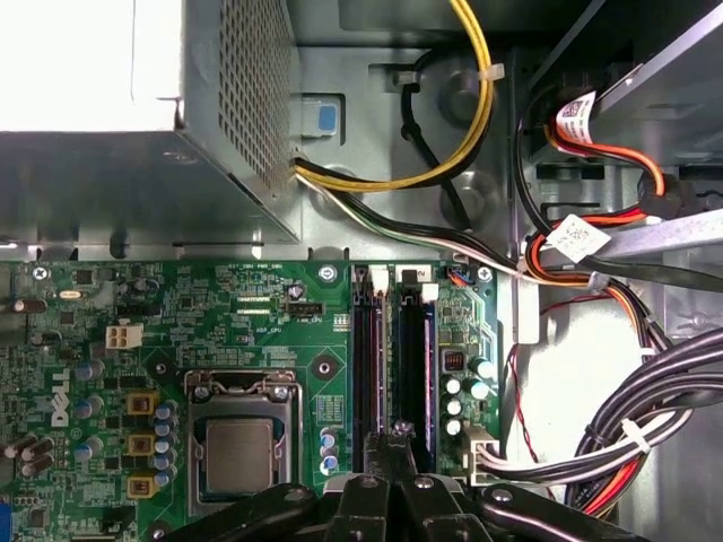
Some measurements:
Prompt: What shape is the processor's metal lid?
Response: The processor's metal lid is roughly square.

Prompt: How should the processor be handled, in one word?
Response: Gently

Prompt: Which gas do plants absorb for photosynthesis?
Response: Carbon dioxide

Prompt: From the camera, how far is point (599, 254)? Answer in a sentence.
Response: Looking through the camera, point (599, 254) is about 14.0 cm away.

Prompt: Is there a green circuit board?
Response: Yes, there is a green circuit board in the metal case.

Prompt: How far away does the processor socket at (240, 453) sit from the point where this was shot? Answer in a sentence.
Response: In camera coordinates, the processor socket at (240, 453) has a depth of 19.8 cm.

